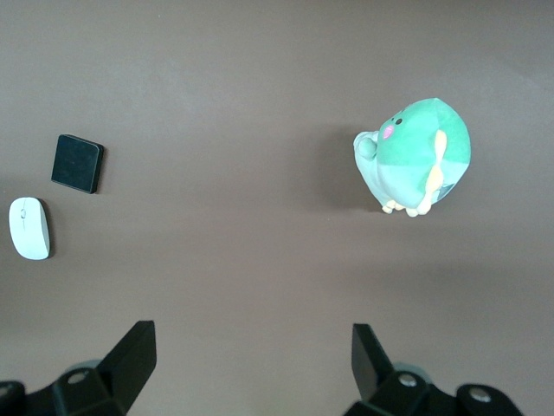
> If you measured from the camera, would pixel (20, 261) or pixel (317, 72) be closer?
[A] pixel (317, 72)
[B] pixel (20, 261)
A
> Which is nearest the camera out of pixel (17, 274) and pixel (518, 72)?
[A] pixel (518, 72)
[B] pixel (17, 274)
A
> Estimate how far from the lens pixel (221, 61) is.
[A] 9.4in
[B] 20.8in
B
